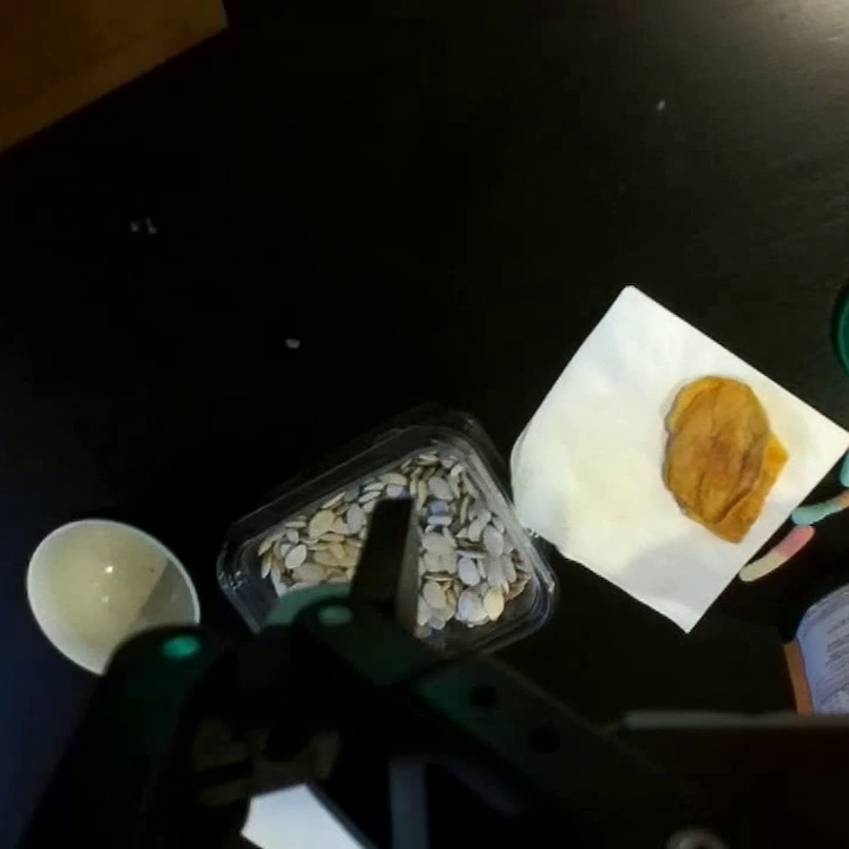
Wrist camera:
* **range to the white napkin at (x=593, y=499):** 55.0 centimetres
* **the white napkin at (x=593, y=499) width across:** 16.6 centimetres
